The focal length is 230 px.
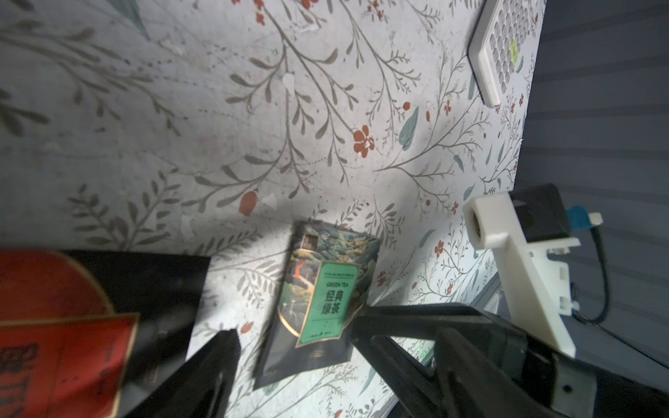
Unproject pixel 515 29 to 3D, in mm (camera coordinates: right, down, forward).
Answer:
(177, -164, 228)

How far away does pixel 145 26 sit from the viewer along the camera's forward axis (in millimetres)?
73

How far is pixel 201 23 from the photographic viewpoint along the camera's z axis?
82 millimetres

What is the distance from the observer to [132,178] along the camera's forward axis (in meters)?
0.079

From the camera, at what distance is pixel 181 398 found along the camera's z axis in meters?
0.064

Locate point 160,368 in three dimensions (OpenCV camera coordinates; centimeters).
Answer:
(-6.9, 5.9, 9.3)

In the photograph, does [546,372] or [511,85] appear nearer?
[546,372]

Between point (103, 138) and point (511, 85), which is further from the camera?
point (511, 85)

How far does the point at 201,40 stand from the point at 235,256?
0.263 ft

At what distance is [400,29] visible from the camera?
0.484 ft

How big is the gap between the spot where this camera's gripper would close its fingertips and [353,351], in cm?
10.5

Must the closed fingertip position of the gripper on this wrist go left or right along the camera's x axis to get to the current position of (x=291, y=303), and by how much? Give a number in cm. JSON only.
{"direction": "left", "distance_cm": 2.4}

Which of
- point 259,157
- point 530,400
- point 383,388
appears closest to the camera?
point 530,400

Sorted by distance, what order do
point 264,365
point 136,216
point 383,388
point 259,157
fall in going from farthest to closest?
point 383,388 → point 264,365 → point 259,157 → point 136,216

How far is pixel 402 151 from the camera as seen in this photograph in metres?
0.174

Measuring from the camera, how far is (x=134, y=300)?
0.083 m

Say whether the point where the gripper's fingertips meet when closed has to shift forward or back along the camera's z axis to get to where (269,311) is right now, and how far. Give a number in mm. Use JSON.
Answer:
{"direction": "forward", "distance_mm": 30}

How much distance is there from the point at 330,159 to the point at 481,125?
0.215m

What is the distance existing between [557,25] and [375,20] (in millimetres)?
424

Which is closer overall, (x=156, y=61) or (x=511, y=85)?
(x=156, y=61)

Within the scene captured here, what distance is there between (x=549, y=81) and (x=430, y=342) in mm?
428

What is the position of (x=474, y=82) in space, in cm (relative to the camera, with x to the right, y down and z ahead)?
(13.6, -11.4, 22.7)

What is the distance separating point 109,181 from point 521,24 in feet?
1.138

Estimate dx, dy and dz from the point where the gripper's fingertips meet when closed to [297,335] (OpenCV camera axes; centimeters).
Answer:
(-2.2, 1.9, 4.3)

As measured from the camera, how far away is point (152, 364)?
90 mm

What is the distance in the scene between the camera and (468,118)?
234mm

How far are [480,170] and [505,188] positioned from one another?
0.403 ft
